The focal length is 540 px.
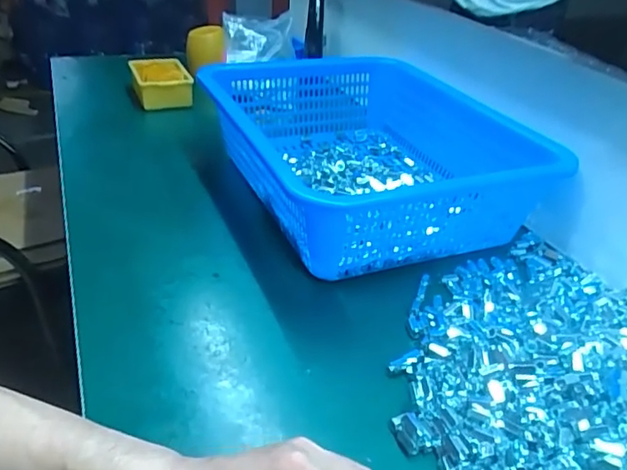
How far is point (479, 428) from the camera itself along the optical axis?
43.2 centimetres

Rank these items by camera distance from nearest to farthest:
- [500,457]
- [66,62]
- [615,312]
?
[500,457], [615,312], [66,62]

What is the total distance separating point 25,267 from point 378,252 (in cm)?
74.8

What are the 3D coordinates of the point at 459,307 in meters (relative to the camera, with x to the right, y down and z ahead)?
(0.154, 0.076, 0.573)

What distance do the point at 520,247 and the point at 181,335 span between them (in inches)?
17.29

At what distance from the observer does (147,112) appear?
101.9 cm

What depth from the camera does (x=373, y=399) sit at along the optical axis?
0.481 m

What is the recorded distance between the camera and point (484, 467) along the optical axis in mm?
408

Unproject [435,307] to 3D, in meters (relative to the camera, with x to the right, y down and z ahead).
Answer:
(0.131, 0.077, 0.582)

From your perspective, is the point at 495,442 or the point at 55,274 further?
the point at 55,274

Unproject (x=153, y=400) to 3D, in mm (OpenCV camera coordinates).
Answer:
(-137, 142, 467)

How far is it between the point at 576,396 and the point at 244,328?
0.996 feet

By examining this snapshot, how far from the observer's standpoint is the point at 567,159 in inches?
24.08

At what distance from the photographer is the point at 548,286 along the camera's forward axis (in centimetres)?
62.0

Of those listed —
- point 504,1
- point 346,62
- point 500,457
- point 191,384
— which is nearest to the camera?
point 500,457

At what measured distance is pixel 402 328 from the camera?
0.563 m

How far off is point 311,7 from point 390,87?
1.170 ft

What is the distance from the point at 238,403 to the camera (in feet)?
1.541

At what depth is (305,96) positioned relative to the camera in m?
0.929

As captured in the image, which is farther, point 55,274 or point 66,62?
point 66,62

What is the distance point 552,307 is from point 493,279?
8.5cm

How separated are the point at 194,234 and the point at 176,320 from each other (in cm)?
16.5
